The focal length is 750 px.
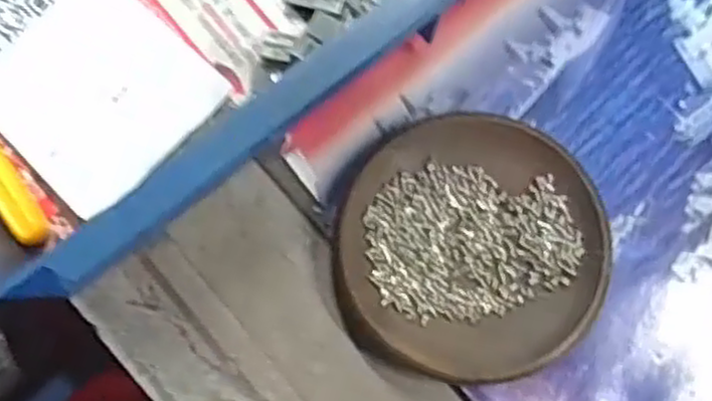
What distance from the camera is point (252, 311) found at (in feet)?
1.086

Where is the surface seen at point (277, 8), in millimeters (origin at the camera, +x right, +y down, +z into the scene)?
(-37, -89, 351)

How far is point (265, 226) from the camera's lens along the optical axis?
338 millimetres

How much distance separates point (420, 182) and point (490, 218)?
1.36 inches

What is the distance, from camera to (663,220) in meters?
0.336

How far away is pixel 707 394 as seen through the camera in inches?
12.59

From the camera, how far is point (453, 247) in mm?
328

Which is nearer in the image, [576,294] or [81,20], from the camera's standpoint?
[576,294]

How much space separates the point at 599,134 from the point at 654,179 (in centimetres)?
3.2

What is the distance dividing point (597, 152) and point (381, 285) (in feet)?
0.387

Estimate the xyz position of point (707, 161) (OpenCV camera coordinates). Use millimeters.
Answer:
(161, -18, 343)

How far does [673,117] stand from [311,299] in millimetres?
186

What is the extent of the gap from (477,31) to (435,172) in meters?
0.073

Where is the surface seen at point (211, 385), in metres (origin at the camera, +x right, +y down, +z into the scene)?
(-0.063, 0.081, 0.324)

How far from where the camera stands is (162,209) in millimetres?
263

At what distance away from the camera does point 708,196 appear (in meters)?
0.339

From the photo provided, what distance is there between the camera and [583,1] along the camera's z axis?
0.356 metres

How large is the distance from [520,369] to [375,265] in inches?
2.91

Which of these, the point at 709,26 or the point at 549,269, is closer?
the point at 549,269

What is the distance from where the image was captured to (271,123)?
0.270 meters
